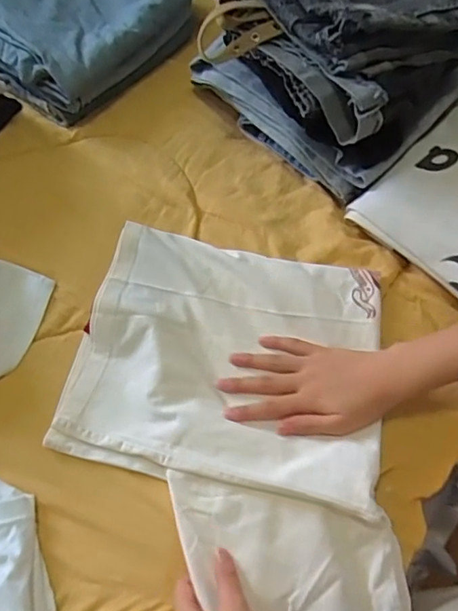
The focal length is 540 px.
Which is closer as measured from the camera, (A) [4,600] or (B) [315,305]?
(A) [4,600]

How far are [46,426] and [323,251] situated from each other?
0.33 m

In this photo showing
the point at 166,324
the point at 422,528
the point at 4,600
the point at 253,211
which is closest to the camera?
the point at 4,600

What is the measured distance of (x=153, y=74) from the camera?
0.74m

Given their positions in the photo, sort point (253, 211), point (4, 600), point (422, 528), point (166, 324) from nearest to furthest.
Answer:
point (4, 600)
point (422, 528)
point (166, 324)
point (253, 211)

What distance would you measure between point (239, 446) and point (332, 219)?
272 mm

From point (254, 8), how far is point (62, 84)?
0.25 meters

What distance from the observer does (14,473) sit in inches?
19.08

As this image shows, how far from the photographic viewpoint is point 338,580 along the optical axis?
43.4cm

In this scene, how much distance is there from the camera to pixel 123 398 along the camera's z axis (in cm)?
50.9

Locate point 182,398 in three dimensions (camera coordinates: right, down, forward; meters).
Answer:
(-0.044, 0.088, 0.507)

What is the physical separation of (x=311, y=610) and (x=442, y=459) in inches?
7.00

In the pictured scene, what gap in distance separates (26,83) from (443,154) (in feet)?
1.66

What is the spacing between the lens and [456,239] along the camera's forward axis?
0.53 meters

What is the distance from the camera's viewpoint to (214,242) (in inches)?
24.29

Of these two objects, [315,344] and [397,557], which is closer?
[397,557]

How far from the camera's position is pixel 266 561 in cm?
43.9

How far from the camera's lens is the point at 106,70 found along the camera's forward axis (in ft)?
2.24

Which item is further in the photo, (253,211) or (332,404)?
(253,211)

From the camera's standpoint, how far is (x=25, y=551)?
438 mm

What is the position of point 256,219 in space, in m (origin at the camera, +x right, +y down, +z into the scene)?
(0.031, -0.098, 0.610)

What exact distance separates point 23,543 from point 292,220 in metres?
0.42

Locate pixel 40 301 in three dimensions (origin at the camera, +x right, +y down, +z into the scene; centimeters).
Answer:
(-20.0, -0.4, 56.3)
